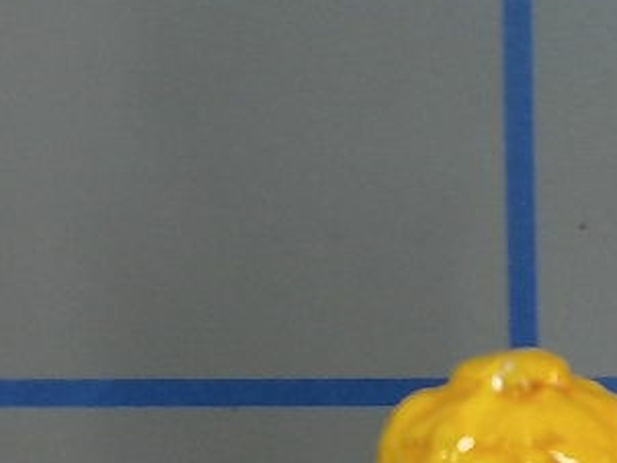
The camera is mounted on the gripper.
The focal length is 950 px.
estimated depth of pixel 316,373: 0.34m.
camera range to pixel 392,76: 0.33m.
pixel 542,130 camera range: 0.32m.
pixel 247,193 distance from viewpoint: 0.34m.
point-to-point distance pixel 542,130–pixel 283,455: 0.15m.
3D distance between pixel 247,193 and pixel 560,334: 0.12m.
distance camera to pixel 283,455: 0.34m.
